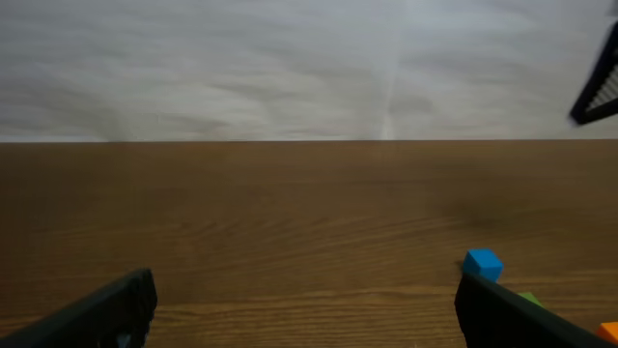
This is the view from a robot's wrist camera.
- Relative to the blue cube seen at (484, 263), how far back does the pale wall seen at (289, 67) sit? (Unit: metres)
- About 0.256 m
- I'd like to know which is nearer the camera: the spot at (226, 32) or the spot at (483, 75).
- The spot at (226, 32)
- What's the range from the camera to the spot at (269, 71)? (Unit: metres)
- About 0.581 m
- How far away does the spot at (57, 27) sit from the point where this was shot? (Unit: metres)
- About 0.502 m
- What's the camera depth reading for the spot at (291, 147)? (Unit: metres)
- About 0.622 m
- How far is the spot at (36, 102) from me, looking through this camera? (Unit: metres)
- About 0.552 m
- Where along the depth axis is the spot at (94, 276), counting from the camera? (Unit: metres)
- About 0.319 m
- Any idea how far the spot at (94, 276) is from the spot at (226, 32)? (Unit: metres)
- About 0.423 m
